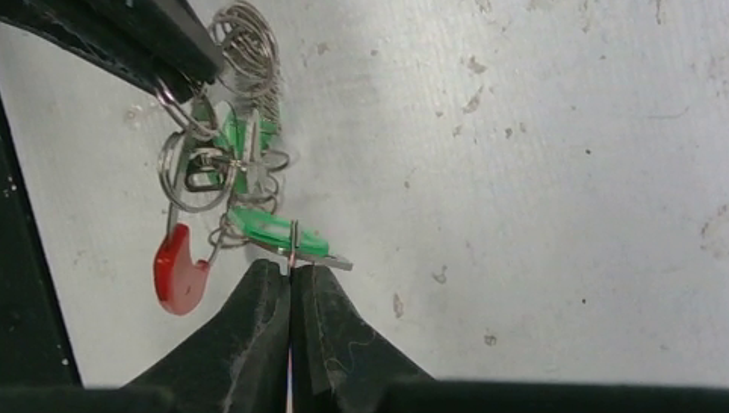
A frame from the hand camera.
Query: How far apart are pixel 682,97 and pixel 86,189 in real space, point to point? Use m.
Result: 0.272 meters
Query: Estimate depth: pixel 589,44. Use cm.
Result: 29.5 centimeters
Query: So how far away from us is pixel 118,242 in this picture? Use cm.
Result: 30.2 centimeters
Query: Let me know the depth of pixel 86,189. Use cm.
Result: 29.8 centimeters
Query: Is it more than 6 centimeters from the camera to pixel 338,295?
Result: yep
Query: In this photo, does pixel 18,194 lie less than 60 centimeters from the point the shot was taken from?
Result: yep
